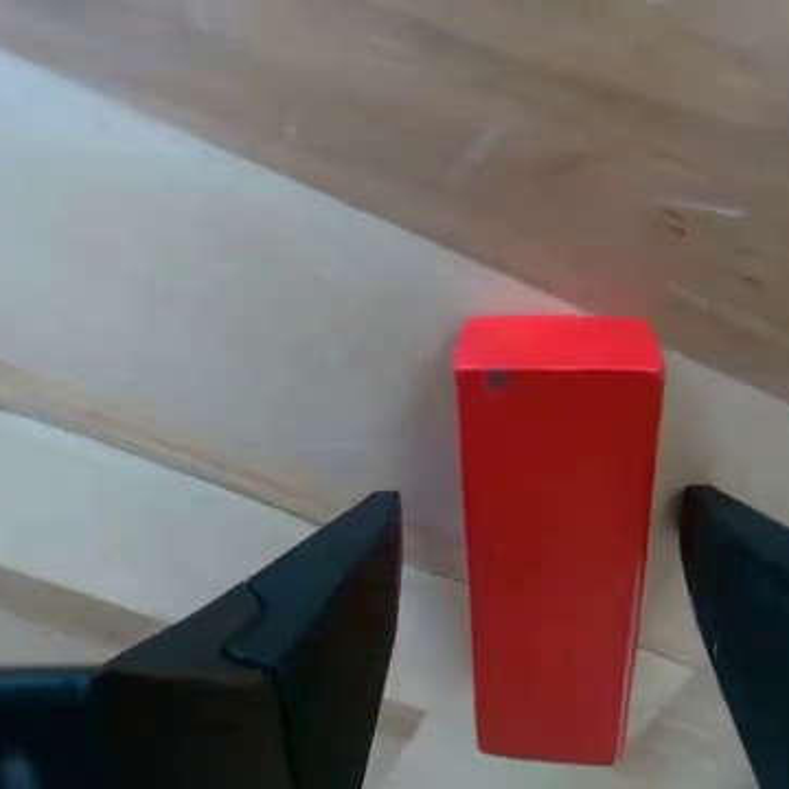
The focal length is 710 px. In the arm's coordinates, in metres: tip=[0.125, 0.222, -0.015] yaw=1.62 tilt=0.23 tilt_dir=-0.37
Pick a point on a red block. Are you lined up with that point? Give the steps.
Red block: at (562, 546)
Going straight down, the gripper lands at: (553, 515)
Gap right in the picture ≈ 0.001 m
Gap up in the picture ≈ 0.009 m, after correcting for the viewing angle (in raw pixels, the point is below the landing spot)
Picture right, in the arm's axes = (cos(yaw), sin(yaw)) = (cos(1.62), sin(1.62)) = (-0.049, 0.999)
Picture up, in the arm's axes = (-sin(yaw), cos(yaw)) = (-0.999, -0.049)
Move = gap right × picture right + gap up × picture up = 0.001 × (-0.049, 0.999) + 0.009 × (-0.999, -0.049) = (-0.009, 0.001) m
New position = tip + move = (0.125, 0.222) + (-0.009, 0.001) = (0.116, 0.223) m
Length of the move = √((-0.009)² + 0.001²) = 0.009 m
Lined up (within 0.02 m)? 0.009 < 0.02, so yes
